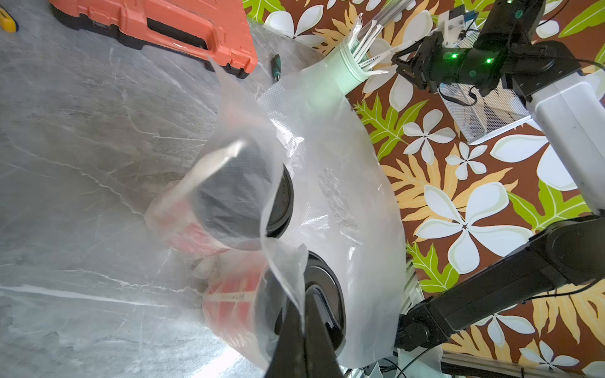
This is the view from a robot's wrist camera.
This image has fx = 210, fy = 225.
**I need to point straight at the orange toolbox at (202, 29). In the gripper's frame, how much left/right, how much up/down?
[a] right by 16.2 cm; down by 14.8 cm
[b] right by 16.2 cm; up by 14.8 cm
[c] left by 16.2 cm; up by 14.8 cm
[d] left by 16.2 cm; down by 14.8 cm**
[c] left by 16.2 cm; up by 14.8 cm

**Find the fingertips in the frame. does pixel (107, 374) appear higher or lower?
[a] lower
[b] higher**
[a] lower

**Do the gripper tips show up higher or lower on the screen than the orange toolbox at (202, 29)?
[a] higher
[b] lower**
[b] lower

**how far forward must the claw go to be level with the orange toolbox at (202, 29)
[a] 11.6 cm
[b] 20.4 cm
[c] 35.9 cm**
[c] 35.9 cm

